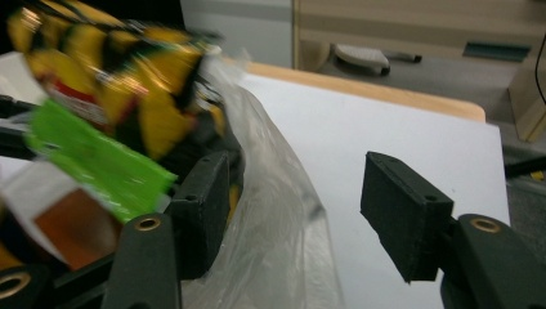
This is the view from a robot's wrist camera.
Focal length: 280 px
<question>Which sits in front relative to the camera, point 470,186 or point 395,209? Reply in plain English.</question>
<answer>Of point 470,186 and point 395,209, the camera is closer to point 395,209.</answer>
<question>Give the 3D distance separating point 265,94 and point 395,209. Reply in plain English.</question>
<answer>Point 395,209 lies at a distance from point 265,94 of about 39.2 cm.</answer>
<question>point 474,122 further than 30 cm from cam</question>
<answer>Yes.</answer>
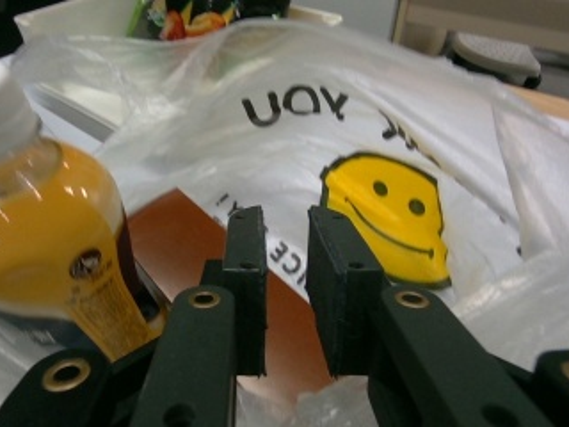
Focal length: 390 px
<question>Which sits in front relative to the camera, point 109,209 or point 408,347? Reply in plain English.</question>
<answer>Of point 109,209 and point 408,347, the camera is closer to point 408,347.</answer>
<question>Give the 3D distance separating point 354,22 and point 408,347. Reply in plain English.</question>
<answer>Point 408,347 lies at a distance from point 354,22 of about 166.6 cm.</answer>
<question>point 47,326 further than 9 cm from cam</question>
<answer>Yes.</answer>
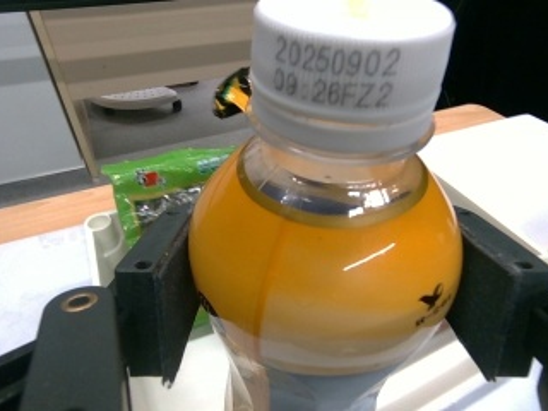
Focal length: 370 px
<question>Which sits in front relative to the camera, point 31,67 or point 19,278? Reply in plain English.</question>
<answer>Of point 31,67 and point 19,278, the camera is closer to point 19,278.</answer>
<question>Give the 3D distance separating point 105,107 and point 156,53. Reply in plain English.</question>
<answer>Point 156,53 lies at a distance from point 105,107 of about 60.1 cm.</answer>
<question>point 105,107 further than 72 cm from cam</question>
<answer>Yes.</answer>
